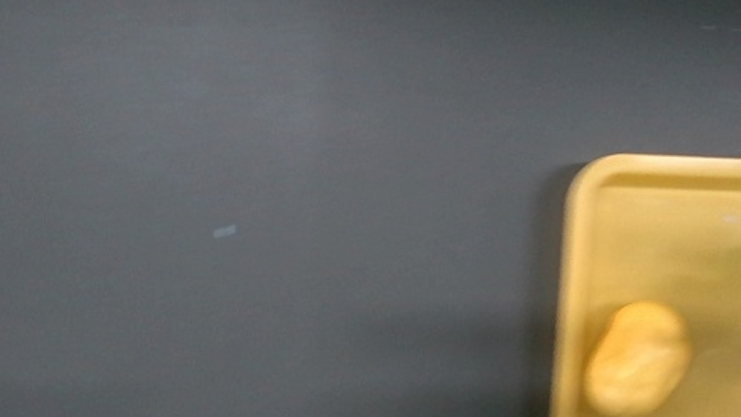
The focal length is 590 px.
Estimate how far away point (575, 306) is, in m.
0.450
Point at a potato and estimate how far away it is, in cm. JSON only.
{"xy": [642, 352], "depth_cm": 43.7}
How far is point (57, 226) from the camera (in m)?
0.448
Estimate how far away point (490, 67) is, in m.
0.445
